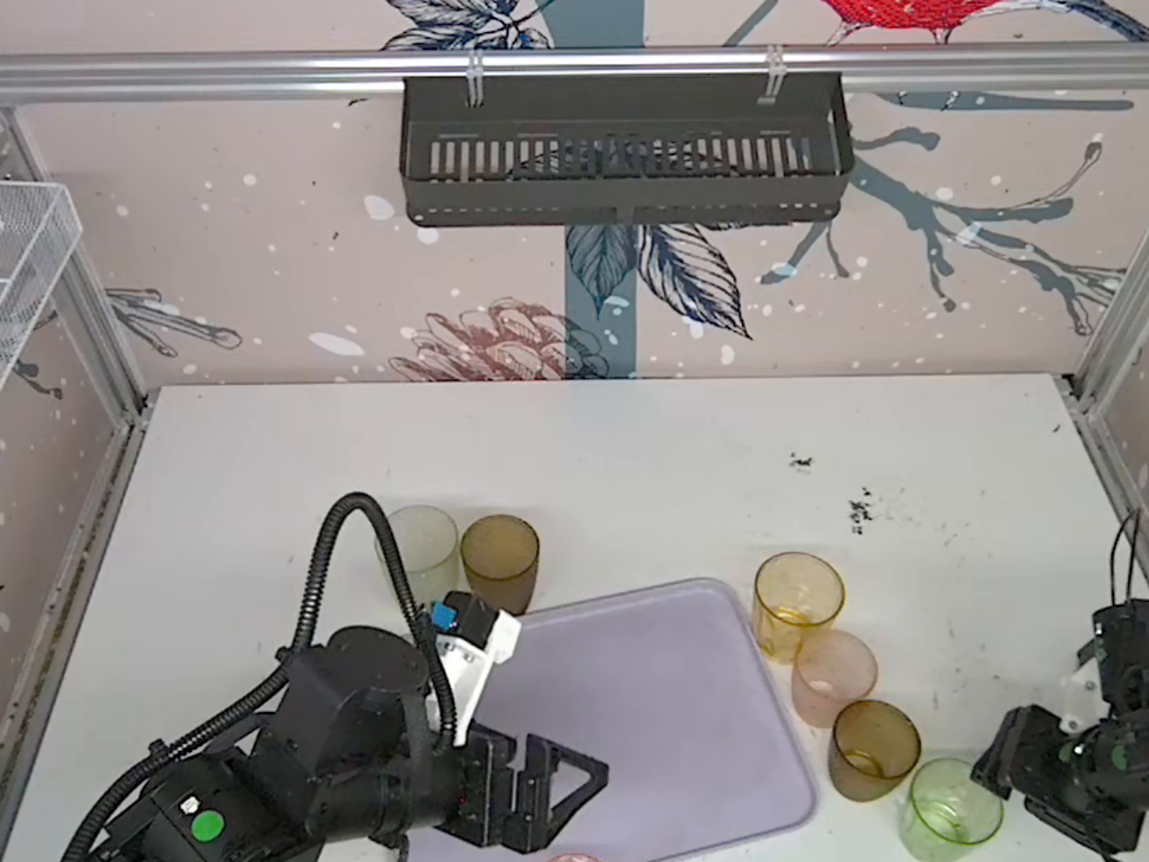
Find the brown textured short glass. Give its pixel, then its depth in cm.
(874, 744), 89.4 cm
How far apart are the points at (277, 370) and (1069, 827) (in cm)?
97.6
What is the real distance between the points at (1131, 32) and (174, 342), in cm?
105.9
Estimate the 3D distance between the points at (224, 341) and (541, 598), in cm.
51.3
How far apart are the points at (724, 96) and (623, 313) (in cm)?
30.6
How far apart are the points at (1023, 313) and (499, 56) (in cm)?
68.3
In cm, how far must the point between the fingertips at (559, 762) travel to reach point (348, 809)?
18.2
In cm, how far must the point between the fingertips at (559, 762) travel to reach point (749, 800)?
27.6
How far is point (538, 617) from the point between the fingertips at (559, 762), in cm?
32.7
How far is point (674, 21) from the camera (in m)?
0.940
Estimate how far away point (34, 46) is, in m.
0.946
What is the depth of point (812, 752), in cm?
93.0
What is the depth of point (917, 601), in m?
0.941
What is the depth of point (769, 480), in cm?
113.5
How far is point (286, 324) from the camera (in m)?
1.206
